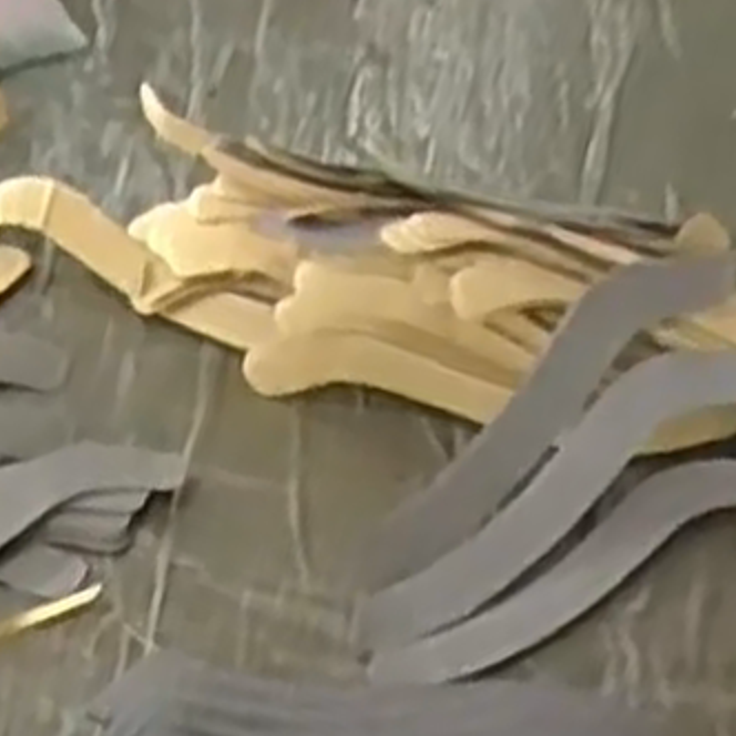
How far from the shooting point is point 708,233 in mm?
583

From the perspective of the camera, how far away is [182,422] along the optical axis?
1.762 ft

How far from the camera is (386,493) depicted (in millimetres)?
525

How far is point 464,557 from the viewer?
0.506 m

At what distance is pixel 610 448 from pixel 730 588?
55 mm

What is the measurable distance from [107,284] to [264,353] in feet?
0.216

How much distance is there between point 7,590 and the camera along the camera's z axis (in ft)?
1.591

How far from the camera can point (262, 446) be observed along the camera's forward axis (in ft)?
1.753

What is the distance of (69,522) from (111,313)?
8.9cm

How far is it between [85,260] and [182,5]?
0.148m

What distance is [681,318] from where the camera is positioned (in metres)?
0.528

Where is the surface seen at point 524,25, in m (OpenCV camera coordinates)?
(0.061, -0.136, 0.681)

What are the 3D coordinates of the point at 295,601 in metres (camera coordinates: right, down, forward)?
(-0.022, 0.070, 0.496)

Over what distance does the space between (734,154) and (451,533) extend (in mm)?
211

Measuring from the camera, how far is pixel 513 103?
65.3 centimetres

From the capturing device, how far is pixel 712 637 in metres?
0.499

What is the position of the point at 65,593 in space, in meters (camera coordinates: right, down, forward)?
(-0.089, 0.066, 0.486)
